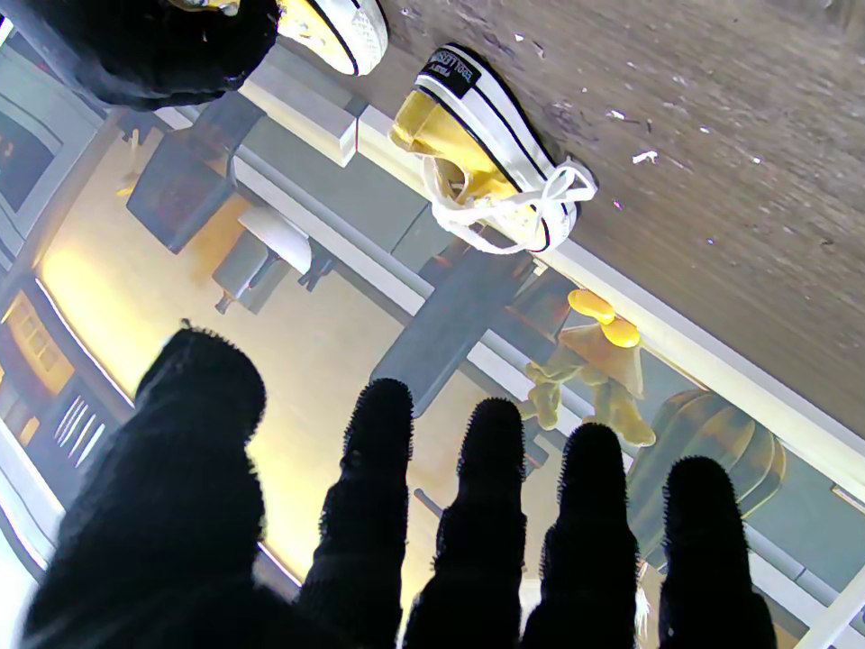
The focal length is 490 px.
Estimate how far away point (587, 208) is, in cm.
42.7
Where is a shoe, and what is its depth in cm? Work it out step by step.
Location: (496, 181)
Edge pixels: (432, 210), (526, 120)
Span in the image = sqrt((526 - 432)**2 + (210 - 120)**2) = 130 px
Actual span ~ 9.2 cm
Distance = focal length * actual span / span in the image = 490 * 9.2 / 130 = 34.7 cm
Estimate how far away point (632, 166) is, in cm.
29.7
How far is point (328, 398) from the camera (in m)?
0.659
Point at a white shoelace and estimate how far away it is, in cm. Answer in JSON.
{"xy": [456, 214], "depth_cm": 36.8}
